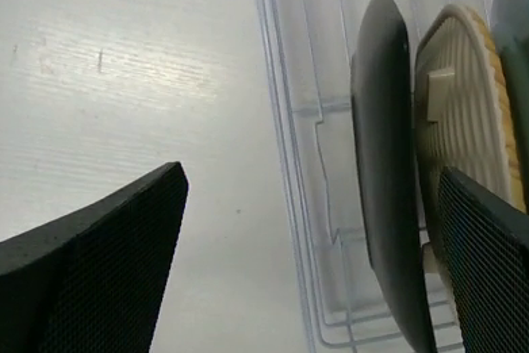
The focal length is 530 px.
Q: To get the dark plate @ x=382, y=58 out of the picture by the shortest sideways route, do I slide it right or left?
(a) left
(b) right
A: (b) right
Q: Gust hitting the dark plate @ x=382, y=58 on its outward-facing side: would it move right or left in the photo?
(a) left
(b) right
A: (a) left
